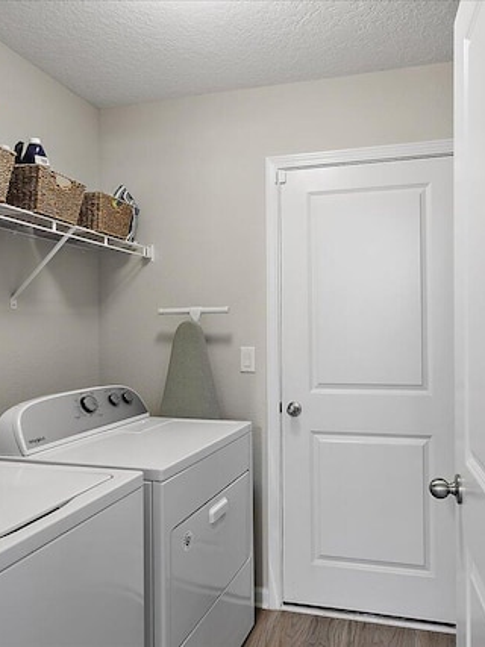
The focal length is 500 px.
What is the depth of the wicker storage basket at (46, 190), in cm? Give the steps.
Edge pixels: (10, 181), (83, 203)
Real size ≈ 26.1 cm
Size in pixels = √((83 - 10)² + (203 - 181)²) = 76 px
Distance from the camera = focal length × real size / size in pixels = 500 × 26.1 / 76 = 171.7 cm
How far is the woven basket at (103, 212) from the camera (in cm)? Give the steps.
Edge pixels: (81, 207), (133, 222)
Real size ≈ 22.7 cm
Size in pixels = √((133 - 81)² + (222 - 207)²) = 54 px
Distance from the camera = focal length × real size / size in pixels = 500 × 22.7 / 54 = 210.2 cm
